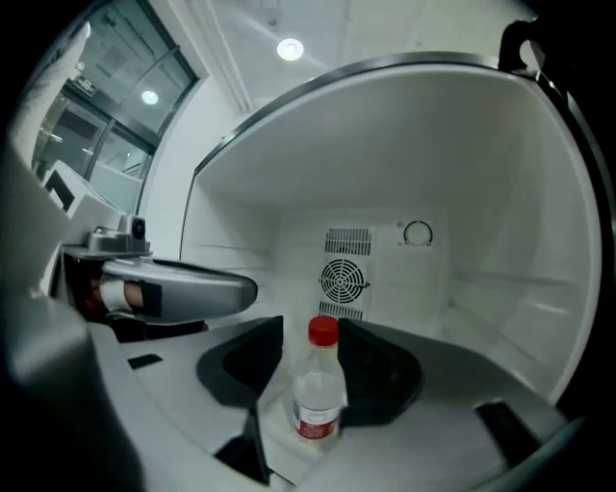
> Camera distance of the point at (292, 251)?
about 32.9 cm
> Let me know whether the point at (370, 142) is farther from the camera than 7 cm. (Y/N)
Y
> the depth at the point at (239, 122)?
about 290.1 cm
